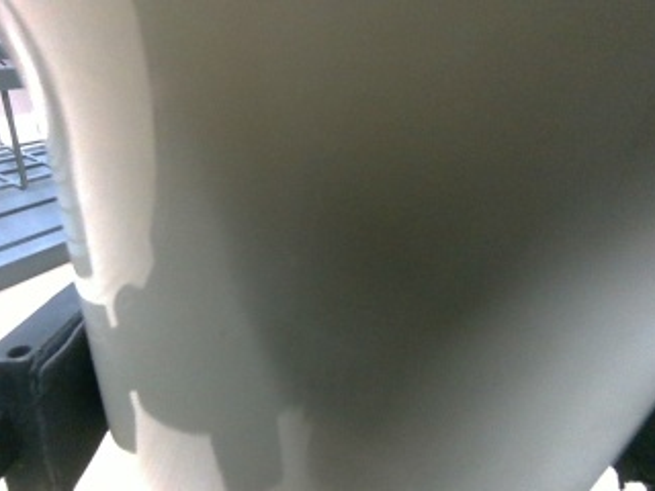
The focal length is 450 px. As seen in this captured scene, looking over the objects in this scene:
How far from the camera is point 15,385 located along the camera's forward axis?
0.059 m

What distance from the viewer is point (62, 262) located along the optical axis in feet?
0.765

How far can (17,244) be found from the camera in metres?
0.218

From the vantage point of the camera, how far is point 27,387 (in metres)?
0.059

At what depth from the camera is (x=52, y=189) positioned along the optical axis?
0.255 meters

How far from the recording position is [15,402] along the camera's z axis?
0.060m
